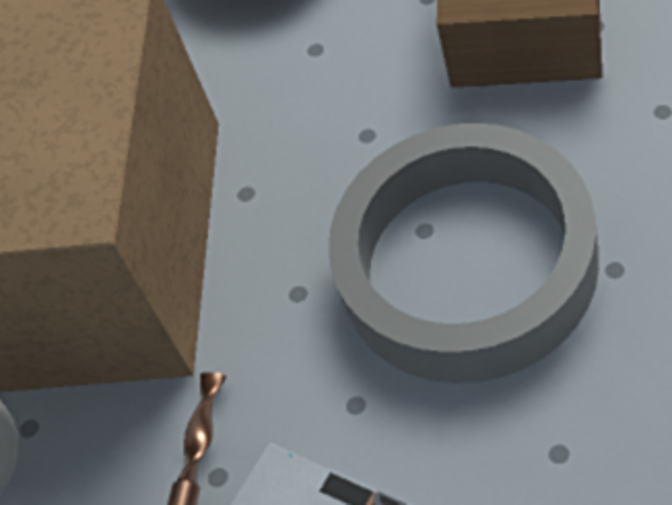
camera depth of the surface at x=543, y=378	52.0cm
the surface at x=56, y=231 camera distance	48.2cm
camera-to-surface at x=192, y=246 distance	56.0cm
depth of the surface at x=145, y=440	54.1cm
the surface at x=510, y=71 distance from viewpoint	58.5cm
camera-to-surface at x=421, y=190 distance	56.9cm
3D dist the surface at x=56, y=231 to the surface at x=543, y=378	17.4cm
